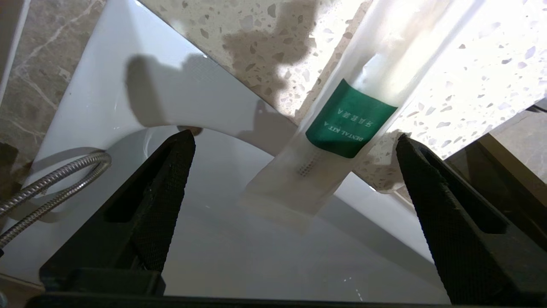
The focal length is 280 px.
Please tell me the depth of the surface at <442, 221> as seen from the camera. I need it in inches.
3 inches

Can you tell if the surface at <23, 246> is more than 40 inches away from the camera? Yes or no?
no

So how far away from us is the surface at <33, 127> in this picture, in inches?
14 inches

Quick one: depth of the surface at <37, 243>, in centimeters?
45 centimeters

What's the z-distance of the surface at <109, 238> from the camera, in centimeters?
7 centimeters

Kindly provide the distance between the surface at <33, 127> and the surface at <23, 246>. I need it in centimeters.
23 centimeters

